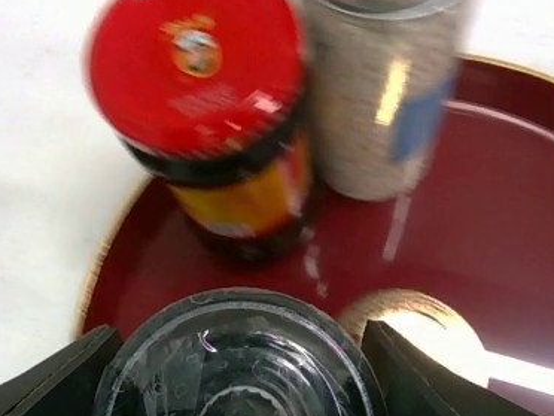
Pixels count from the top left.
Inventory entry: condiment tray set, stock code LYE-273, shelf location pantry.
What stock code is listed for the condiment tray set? LYE-273
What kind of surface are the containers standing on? A dark red tray with a gold rim
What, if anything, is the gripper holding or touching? It has its jaws around a round, shiny, dark see-through object.
The surface at column 192, row 35 or the surface at column 535, row 340: which one is nearer the camera? The surface at column 192, row 35.
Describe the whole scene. A dark red, gold-rimmed tray on a white surface holds a jar with a red lid and a yellow label, next to a clear container with grayish-brown contents. In the foreground, a dark gripper is around a round, shiny, see-through dark object. A round gold-edged item sits on the tray nearby, and light reflects off the glossy surface.
